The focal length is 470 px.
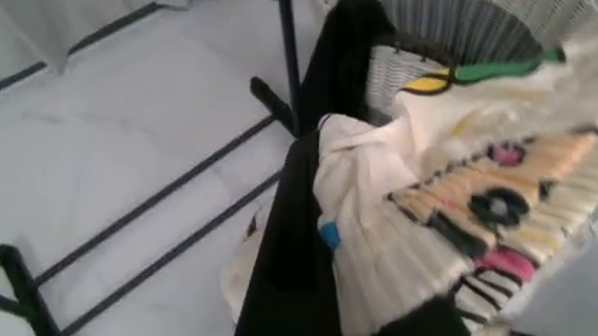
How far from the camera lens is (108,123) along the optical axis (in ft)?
3.986

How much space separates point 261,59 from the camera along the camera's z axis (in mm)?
1301

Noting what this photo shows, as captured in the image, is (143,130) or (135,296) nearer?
(135,296)

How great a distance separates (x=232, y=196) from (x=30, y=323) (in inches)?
19.33

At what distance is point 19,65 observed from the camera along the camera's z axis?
126.8cm

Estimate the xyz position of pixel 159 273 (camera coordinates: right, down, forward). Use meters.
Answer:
(-0.305, 0.232, 1.010)

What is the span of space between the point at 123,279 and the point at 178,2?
0.819 metres

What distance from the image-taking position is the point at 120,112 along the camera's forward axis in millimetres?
1231

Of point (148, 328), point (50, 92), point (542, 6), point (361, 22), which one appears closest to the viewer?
point (361, 22)

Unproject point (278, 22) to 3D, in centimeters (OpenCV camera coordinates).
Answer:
(-6.2, -43.3, 136.8)

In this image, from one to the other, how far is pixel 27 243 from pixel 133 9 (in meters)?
0.731

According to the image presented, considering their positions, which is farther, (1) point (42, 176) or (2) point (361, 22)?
(1) point (42, 176)

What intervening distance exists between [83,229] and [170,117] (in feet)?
1.158

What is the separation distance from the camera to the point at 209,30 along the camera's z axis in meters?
1.359

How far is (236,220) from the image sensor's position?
106.1 centimetres

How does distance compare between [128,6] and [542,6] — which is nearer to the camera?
[542,6]

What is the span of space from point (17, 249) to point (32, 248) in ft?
0.103

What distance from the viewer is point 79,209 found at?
3.601ft

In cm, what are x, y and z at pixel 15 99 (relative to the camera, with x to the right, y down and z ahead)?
(-79.4, -19.2, 126.4)

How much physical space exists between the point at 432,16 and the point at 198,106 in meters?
0.624

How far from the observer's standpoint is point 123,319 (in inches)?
37.99

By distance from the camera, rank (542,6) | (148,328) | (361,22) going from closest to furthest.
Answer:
1. (361,22)
2. (542,6)
3. (148,328)

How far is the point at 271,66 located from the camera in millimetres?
1288
